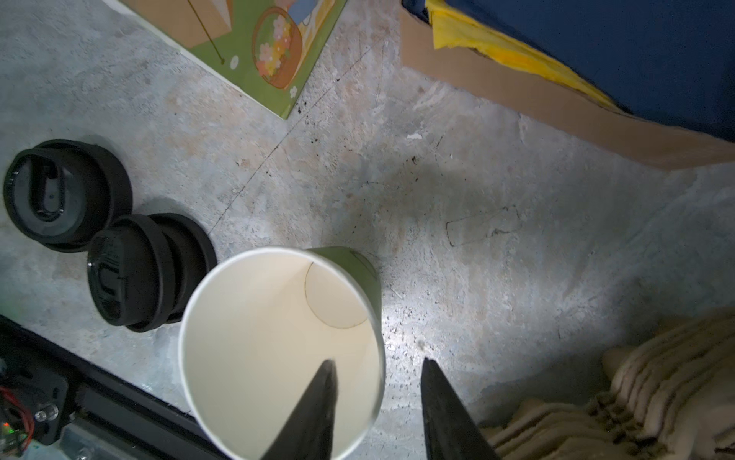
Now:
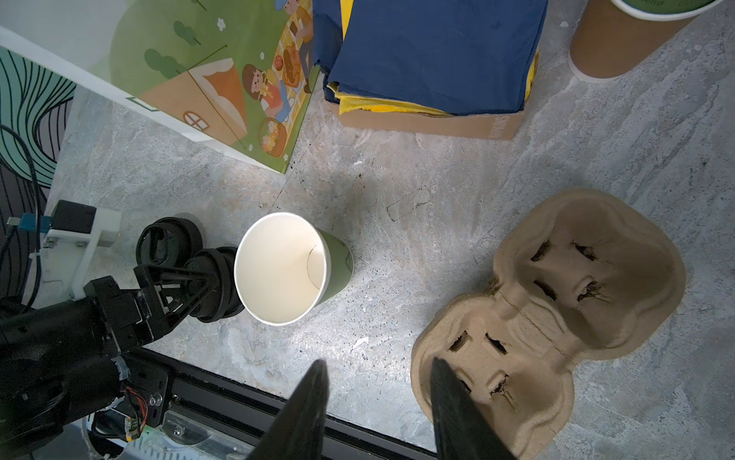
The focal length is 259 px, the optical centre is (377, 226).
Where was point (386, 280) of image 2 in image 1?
[421, 328]
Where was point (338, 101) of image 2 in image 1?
[425, 17]
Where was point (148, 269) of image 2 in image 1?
moved
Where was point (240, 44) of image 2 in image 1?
out of view
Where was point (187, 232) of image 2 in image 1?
[102, 175]
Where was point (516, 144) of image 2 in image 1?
[673, 182]
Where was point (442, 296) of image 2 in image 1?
[498, 370]
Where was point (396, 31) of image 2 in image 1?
out of view
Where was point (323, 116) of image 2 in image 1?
[369, 35]
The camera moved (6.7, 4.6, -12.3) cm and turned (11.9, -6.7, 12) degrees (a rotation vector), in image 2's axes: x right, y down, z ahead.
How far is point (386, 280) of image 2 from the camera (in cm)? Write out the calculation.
Match in image 1: (421, 328)
Lens distortion: small
Without the rotation = (421, 328) rotated by (-11.9, 6.7, -12) degrees = (489, 384)
Disparity in y = 384 - 280 = 104 px
Pixels from centre = 384 - 226 = 158 px
Depth = (focal length * move down - pixels from centre * move ahead) / disparity = (259 * 4.6 - 158 * (-12.3)) / 104 = (1191.4 - (-1943.4)) / 104 = 3134.8 / 104 = 30.1 cm
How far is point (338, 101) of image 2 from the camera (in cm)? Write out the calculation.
Match in image 1: (425, 17)
Lens distortion: small, but non-square pixels can throw off triangulation
Depth ≈ 28.7 cm
